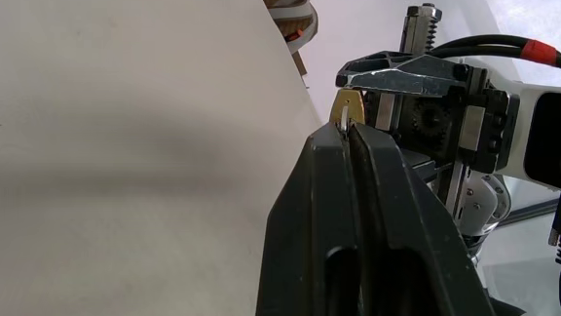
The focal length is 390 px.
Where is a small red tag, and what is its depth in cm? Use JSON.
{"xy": [538, 52], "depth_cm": 17.1}
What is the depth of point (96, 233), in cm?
23.0
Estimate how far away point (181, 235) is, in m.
0.290
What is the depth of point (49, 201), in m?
0.212
